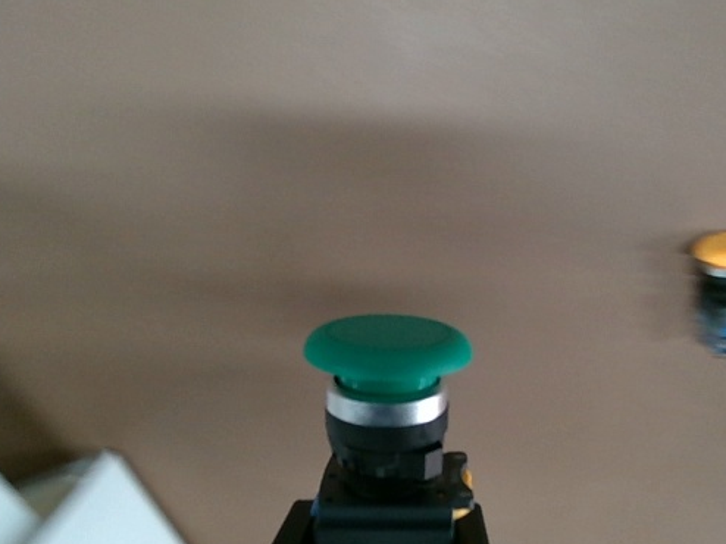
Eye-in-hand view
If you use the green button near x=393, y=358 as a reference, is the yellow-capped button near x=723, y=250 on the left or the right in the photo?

right

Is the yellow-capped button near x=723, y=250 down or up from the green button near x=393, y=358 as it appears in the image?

up

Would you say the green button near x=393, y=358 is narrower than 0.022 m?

no

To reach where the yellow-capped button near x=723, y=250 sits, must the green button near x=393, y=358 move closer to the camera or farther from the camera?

farther

